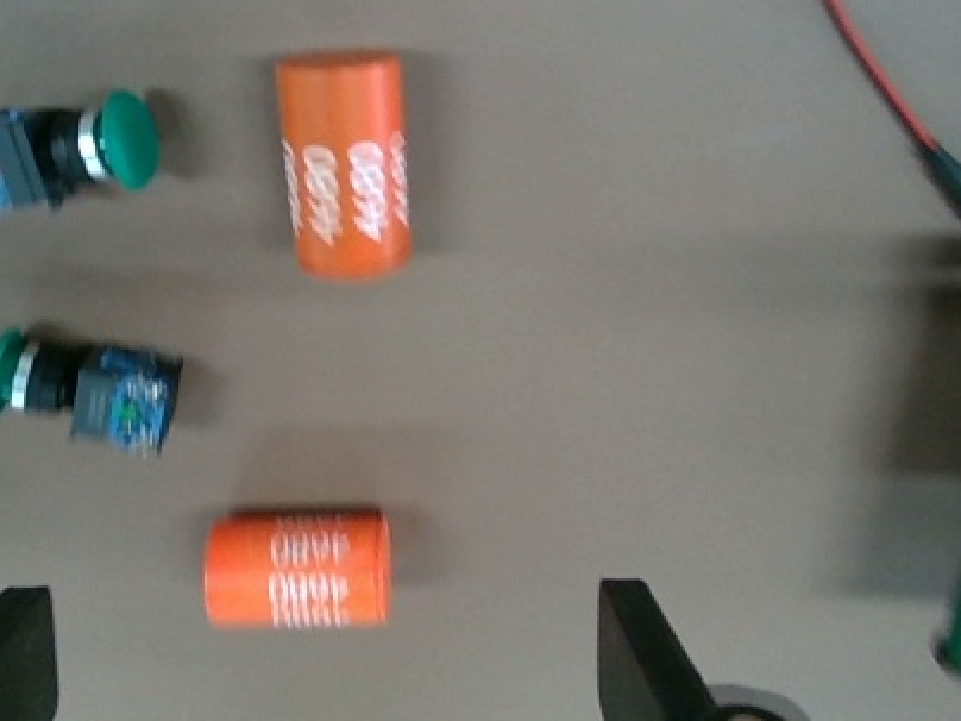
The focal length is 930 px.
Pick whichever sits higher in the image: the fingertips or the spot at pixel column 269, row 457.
The spot at pixel column 269, row 457.
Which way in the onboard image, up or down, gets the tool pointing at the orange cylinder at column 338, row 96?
Up.
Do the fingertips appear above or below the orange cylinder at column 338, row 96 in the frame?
Below.
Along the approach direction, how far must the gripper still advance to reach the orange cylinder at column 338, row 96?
17.5 centimetres.
